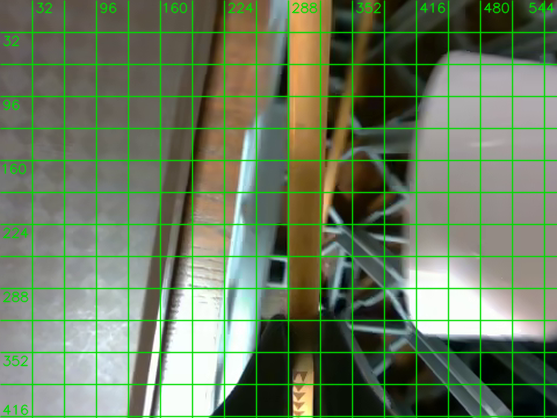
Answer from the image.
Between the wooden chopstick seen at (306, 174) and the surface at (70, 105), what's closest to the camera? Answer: the wooden chopstick seen at (306, 174)
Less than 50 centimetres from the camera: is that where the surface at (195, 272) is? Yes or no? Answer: yes
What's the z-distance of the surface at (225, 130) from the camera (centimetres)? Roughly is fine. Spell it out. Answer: twenty-one centimetres
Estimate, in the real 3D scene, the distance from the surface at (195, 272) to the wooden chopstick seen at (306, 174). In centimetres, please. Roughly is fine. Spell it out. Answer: sixteen centimetres
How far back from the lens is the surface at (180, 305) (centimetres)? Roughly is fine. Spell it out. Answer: twenty-two centimetres
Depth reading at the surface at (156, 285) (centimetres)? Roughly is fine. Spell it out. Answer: twenty-two centimetres
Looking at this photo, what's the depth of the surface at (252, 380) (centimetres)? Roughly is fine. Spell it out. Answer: six centimetres
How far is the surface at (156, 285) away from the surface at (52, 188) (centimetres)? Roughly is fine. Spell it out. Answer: eight centimetres
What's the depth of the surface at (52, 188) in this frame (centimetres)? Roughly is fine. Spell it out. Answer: twenty-one centimetres
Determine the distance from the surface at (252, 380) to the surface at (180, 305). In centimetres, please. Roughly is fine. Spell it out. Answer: seventeen centimetres
